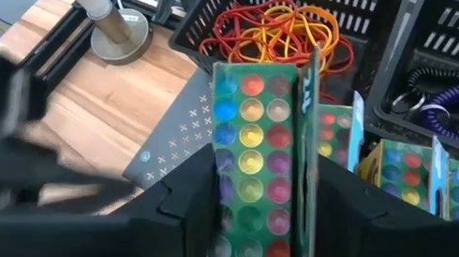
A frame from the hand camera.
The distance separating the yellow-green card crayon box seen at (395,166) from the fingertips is 6.0 cm.
